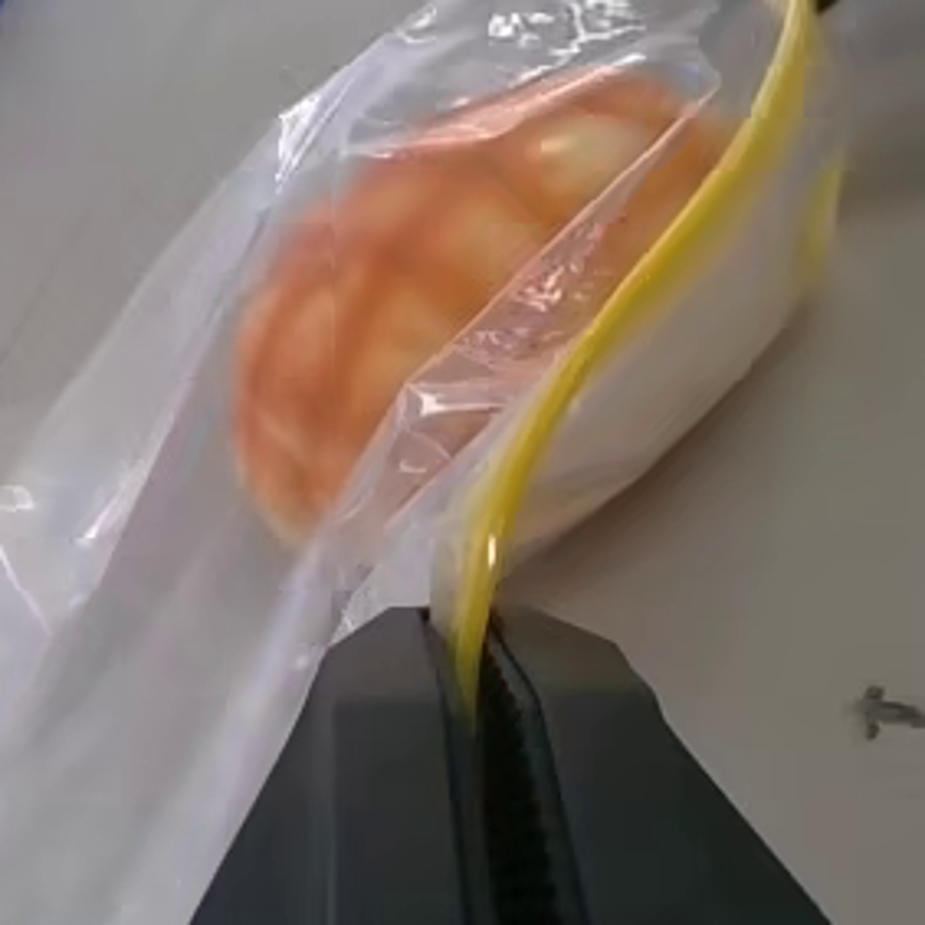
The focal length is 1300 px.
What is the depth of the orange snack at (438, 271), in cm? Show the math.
True span ≈ 8.8 cm
Edges: (233, 431), (671, 92)
Apparent span = √((671 - 233)² + (431 - 92)²) = 554 px
Distance = focal length · true span / apparent span = 1300 · 8.8 / 554 = 20.6 cm
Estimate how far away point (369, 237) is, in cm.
20.3
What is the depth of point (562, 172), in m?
0.20
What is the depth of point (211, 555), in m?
0.22
